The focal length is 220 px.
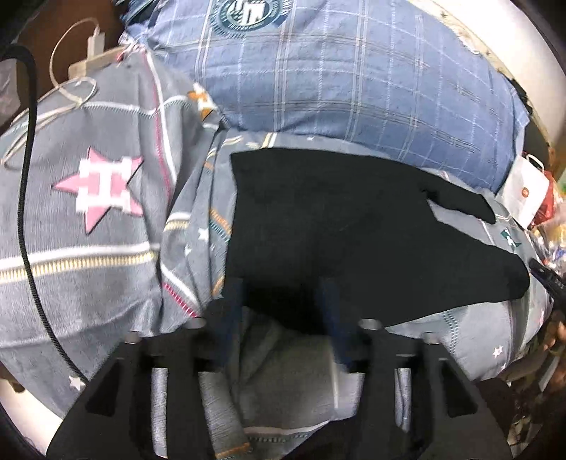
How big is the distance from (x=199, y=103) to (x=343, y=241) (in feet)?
1.14

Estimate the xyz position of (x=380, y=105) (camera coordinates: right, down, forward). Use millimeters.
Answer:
(216, -274, 378)

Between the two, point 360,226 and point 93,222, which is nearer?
point 93,222

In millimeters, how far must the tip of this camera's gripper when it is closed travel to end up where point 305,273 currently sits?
53

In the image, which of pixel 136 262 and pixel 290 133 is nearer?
pixel 136 262

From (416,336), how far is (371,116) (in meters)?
0.42

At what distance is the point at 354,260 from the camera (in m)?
0.19

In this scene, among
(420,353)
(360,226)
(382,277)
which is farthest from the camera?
(360,226)

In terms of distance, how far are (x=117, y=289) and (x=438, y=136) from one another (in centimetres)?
67.2

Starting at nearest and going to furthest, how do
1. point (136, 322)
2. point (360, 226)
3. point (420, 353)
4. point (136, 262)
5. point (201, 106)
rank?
point (420, 353) < point (136, 322) < point (136, 262) < point (360, 226) < point (201, 106)

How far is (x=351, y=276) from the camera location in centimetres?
18.5

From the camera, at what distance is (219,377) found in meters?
0.13

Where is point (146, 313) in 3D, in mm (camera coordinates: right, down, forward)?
(-106, 65, 141)

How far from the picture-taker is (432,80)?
1.095 ft

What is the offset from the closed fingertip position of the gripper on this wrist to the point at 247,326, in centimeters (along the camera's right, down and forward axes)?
(-2.6, 4.1, 3.1)

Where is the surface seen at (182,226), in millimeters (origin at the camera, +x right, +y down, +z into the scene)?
(-98, -6, 204)

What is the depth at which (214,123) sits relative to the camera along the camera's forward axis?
375 mm

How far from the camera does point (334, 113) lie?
0.39 meters

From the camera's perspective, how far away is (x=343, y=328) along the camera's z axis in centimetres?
7.9

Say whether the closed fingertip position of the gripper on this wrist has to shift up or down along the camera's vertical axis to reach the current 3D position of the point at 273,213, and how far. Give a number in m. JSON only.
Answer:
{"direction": "up", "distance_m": 0.052}

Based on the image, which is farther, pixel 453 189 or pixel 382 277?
pixel 453 189

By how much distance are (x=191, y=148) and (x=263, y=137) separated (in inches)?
5.86

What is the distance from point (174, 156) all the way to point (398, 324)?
30.7 centimetres

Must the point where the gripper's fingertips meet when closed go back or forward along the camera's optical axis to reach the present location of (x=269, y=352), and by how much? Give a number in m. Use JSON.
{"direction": "forward", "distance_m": 0.022}

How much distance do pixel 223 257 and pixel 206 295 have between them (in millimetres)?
42

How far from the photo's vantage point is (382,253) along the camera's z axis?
20.3 cm

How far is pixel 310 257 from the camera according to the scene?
0.615 ft
